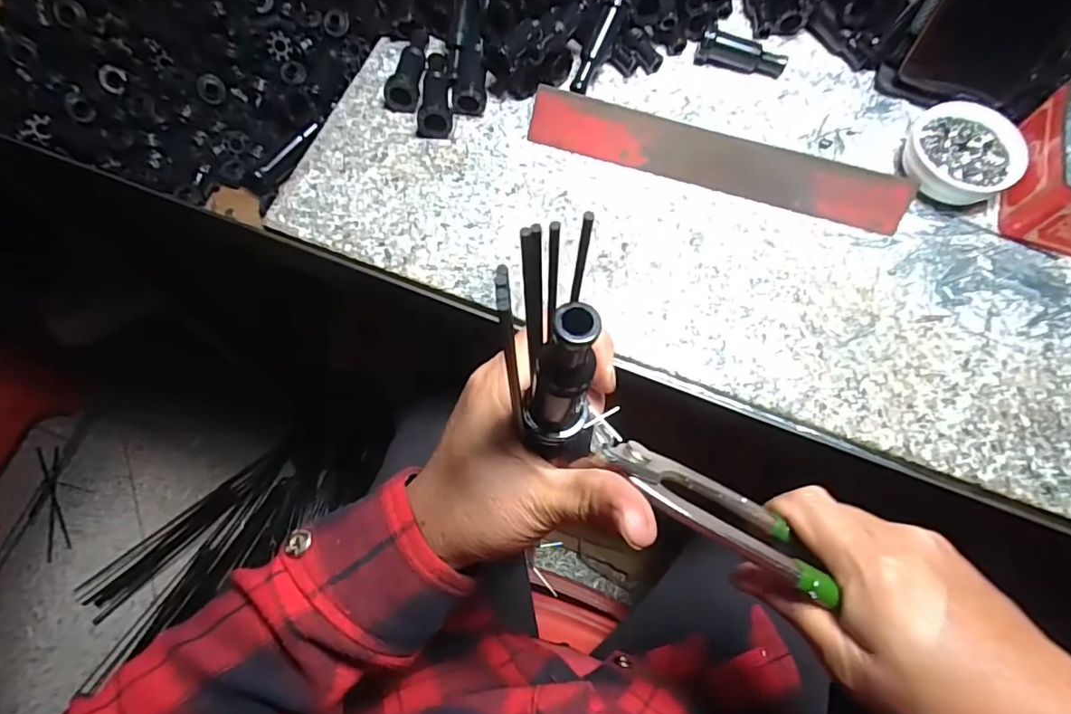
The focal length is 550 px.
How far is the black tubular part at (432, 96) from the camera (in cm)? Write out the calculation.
Edge pixels: (435, 52), (434, 139)
True span ≈ 6.1 cm
Span in pixels = √((435 - 434)² + (139 - 52)²) = 87 px
Depth = focal length × true span / span in pixels = 550 × 6.1 / 87 = 38.6 cm
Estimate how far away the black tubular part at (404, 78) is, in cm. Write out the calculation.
Edge pixels: (410, 44), (397, 112)
True span ≈ 4.9 cm
Span in pixels = √((410 - 397)² + (112 - 44)²) = 69 px
Depth = focal length × true span / span in pixels = 550 × 4.9 / 69 = 39.1 cm
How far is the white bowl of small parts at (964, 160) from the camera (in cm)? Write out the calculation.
Edge pixels: (901, 155), (1029, 155)
True span ≈ 8.8 cm
Span in pixels = 1029 - 901 = 128 px
Depth = focal length × true span / span in pixels = 550 × 8.8 / 128 = 37.8 cm
